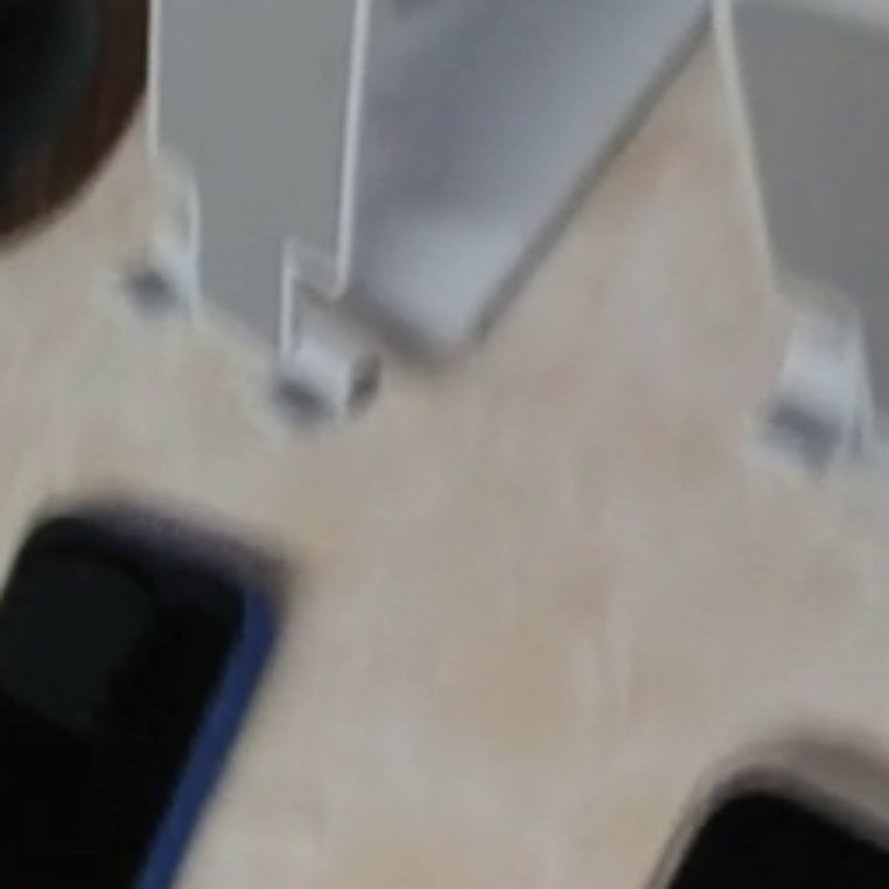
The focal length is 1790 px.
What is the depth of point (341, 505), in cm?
36.0
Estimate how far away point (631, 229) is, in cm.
35.4
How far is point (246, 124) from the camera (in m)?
0.326
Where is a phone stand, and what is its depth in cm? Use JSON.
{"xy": [309, 141], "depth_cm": 31.3}
